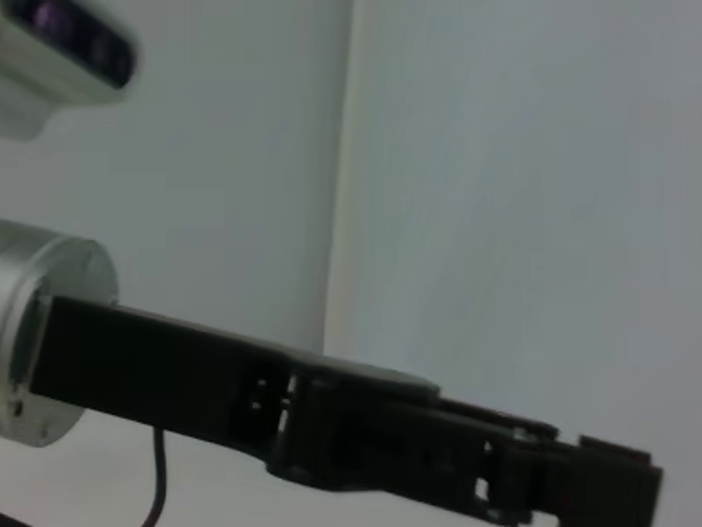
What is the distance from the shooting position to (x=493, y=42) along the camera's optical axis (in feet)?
2.060

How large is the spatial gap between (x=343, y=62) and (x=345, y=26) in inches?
0.95

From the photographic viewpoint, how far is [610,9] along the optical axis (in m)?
0.565

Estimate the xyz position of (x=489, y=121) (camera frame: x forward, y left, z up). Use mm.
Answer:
(630, -80, 81)

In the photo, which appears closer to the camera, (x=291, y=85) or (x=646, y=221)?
(x=646, y=221)

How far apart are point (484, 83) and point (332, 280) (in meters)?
0.200

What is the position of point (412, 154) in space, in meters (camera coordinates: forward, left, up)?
(0.687, -0.039, 0.069)

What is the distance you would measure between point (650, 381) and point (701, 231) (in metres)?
0.079

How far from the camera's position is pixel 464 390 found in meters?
0.658

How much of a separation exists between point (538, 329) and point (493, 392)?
53 millimetres

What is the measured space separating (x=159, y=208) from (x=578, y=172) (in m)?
0.264

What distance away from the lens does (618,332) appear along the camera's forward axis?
1.850 feet

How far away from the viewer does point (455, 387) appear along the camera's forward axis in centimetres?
66.5

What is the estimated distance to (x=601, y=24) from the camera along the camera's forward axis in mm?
568

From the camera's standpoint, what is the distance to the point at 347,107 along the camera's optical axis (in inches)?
29.24

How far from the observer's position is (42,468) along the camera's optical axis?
59.5cm

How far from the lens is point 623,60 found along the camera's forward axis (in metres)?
0.557

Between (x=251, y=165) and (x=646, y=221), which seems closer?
(x=646, y=221)

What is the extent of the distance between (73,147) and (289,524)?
0.858 feet

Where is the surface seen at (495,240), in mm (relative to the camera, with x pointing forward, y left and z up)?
(633, -83, 13)
